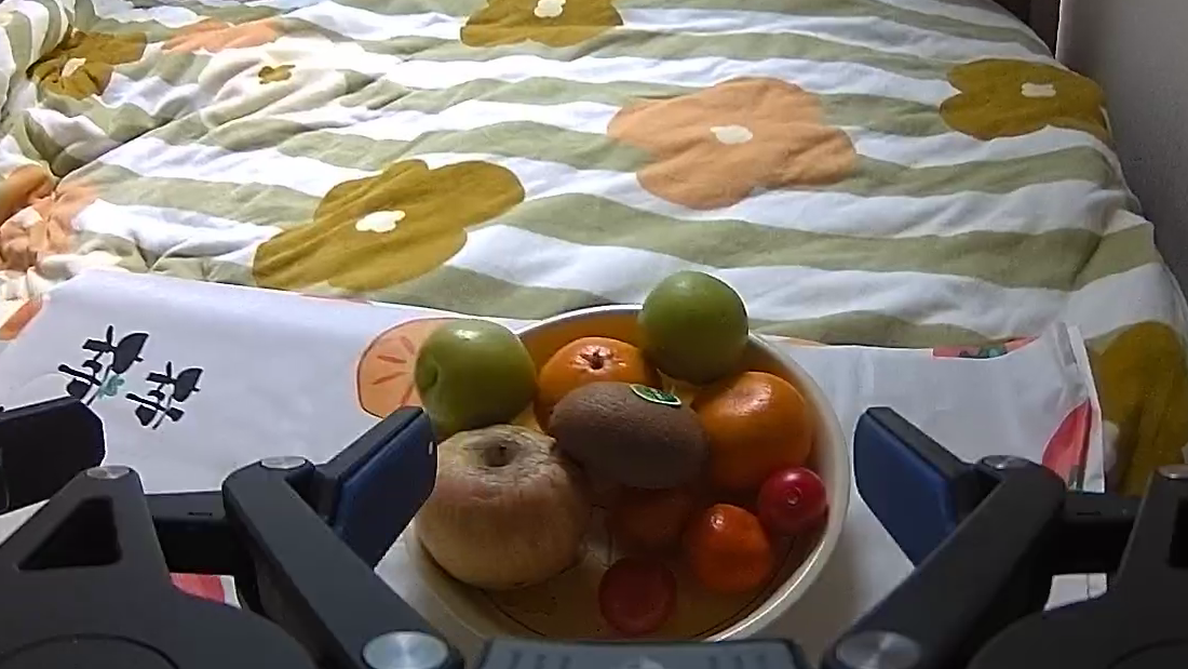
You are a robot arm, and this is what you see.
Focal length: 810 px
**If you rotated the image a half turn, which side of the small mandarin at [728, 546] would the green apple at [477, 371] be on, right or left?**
Right

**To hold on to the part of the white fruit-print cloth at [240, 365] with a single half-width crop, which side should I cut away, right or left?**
Right

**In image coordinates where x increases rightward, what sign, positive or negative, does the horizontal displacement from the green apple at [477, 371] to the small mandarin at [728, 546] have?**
Positive

